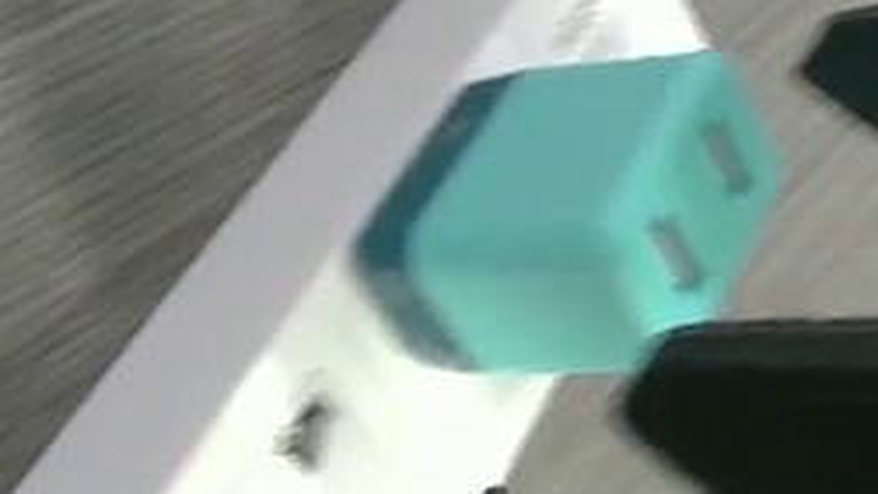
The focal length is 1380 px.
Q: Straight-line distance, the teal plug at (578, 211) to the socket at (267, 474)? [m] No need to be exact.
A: Estimated: 0.05 metres.
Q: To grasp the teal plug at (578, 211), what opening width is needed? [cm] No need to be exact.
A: I'd put it at 6 centimetres.
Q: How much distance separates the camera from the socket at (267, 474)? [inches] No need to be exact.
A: About 7 inches.
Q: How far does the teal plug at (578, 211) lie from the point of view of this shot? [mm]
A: Its depth is about 168 millimetres.
